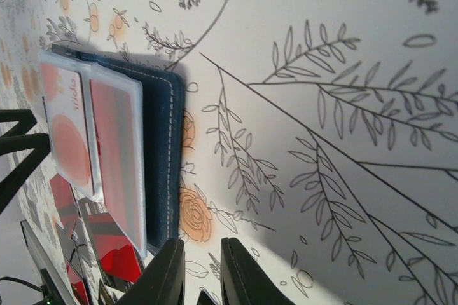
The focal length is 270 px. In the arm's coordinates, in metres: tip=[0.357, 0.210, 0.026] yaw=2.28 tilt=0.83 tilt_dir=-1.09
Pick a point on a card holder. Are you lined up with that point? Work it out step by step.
Card holder: pixel (163, 85)
Spot straight below the gripper: (238, 233)
Offset right in the picture ~ -0.035 m
Offset up in the picture ~ 0.056 m
Picture right, in the arm's axes = (cos(yaw), sin(yaw)) = (cos(2.28), sin(2.28)) = (-0.651, 0.759)
Picture up, in the arm's axes = (-sin(yaw), cos(yaw)) = (-0.759, -0.651)
Move = offset right * picture right + offset up * picture up = -0.035 * (-0.651, 0.759) + 0.056 * (-0.759, -0.651) = (-0.020, -0.063) m
Goal = tip + move = (0.357, 0.210) + (-0.020, -0.063) = (0.337, 0.147) m
Distance to move = sqrt((-0.020)**2 + (-0.063)**2) = 0.066 m
Lined up (within 0.02 m)? 0.066 >= 0.02, so no
